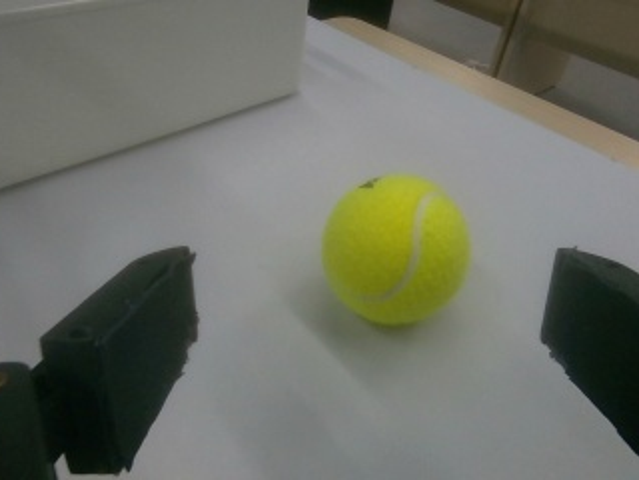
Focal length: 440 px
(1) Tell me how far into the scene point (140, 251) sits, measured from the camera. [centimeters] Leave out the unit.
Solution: 23.6
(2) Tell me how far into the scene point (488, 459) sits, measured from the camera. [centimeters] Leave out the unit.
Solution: 17.0
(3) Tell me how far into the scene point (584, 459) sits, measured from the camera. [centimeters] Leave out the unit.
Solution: 17.2
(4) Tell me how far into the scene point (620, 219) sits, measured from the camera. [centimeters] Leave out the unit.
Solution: 27.9
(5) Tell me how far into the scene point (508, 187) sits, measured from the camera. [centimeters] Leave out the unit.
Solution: 29.6
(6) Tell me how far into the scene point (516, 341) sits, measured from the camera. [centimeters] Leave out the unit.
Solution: 21.0
